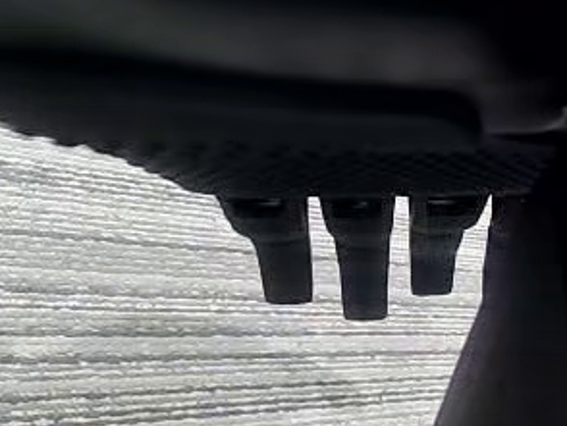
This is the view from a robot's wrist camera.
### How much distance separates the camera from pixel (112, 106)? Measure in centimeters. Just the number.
7.1

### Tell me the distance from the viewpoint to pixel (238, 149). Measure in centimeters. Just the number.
7.9

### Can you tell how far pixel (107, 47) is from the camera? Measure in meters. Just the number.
0.064

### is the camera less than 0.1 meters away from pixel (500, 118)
yes

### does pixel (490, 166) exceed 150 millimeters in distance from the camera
no

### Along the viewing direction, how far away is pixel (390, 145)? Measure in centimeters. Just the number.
7.3

